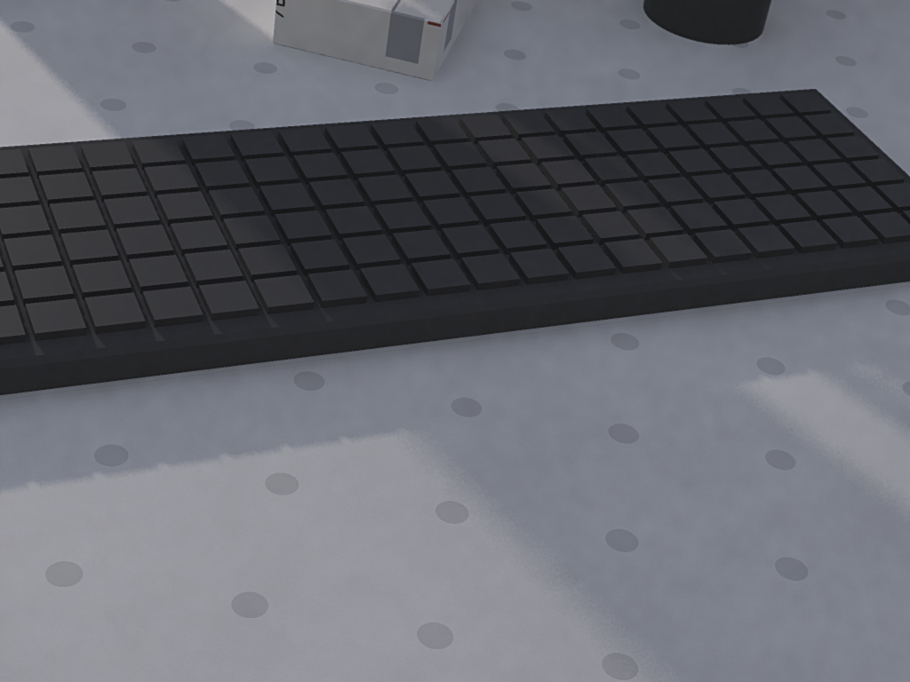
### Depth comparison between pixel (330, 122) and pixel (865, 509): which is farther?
Between pixel (330, 122) and pixel (865, 509), the more distant from the lens is pixel (330, 122).

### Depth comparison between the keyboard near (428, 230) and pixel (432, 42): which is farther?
Between the keyboard near (428, 230) and pixel (432, 42), the more distant from the lens is pixel (432, 42).

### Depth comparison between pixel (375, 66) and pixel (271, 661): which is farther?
Between pixel (375, 66) and pixel (271, 661), the more distant from the lens is pixel (375, 66).

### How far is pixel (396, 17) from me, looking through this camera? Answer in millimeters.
From where the picture was taken, pixel (396, 17) is about 735 mm away.

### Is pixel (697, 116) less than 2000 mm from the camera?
Yes.

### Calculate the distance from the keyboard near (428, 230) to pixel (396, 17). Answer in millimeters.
The straight-line distance between the keyboard near (428, 230) and pixel (396, 17) is 152 mm.

